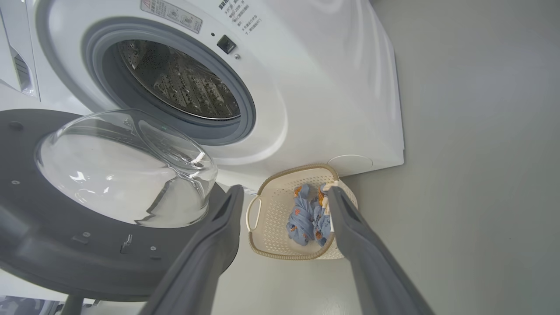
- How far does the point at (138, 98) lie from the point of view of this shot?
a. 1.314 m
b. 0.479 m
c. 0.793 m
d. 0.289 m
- b. 0.479 m
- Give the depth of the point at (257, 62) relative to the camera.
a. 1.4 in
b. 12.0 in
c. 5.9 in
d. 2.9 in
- b. 12.0 in
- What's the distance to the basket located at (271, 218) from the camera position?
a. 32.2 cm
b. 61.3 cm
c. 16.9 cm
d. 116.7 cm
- b. 61.3 cm
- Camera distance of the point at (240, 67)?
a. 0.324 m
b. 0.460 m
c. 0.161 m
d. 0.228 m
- a. 0.324 m
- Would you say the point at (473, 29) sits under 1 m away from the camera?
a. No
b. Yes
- b. Yes
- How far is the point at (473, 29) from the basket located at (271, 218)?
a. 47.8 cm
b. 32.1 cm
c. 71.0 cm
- c. 71.0 cm
